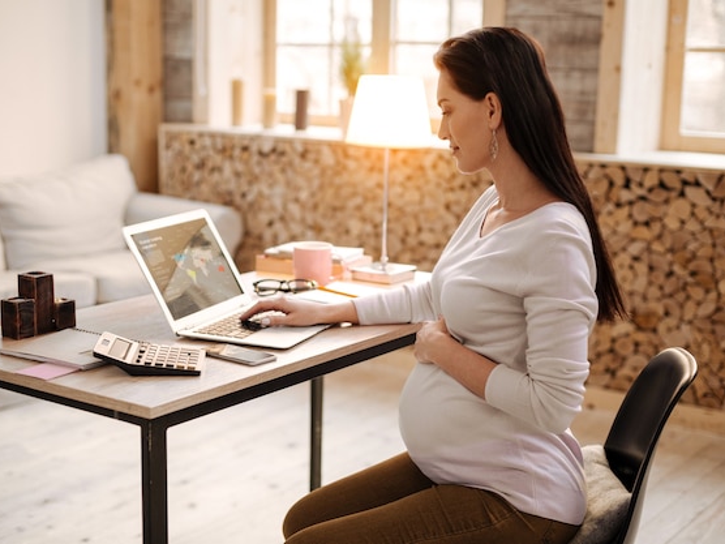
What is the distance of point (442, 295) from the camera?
1.86m

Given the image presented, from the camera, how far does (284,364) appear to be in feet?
6.57

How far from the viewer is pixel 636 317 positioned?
12.4 feet

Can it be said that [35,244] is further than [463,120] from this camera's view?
Yes

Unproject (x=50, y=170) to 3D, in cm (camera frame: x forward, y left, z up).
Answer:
(481, 146, 47)

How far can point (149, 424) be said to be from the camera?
1733mm

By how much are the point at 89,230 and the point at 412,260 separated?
1422mm

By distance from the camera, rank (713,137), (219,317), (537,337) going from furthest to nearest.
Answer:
(713,137), (219,317), (537,337)

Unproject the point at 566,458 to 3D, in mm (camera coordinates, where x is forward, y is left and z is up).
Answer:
(1789, -352, -321)

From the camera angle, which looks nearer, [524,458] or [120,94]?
[524,458]

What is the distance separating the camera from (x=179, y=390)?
1823 mm

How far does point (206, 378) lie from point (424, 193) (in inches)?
94.6

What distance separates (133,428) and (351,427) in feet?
2.52

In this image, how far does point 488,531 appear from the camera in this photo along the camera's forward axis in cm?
168

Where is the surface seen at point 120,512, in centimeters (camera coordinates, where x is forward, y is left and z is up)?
(299, 70, -69)

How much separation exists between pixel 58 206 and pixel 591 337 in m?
2.27

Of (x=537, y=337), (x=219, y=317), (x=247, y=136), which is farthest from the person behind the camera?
(x=247, y=136)

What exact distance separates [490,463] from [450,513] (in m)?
0.11

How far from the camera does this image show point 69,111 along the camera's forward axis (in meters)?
4.89

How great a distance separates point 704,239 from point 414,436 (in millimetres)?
2106

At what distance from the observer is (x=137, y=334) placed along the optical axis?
2.22 m

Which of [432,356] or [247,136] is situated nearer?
[432,356]

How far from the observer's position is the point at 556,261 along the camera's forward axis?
168 cm
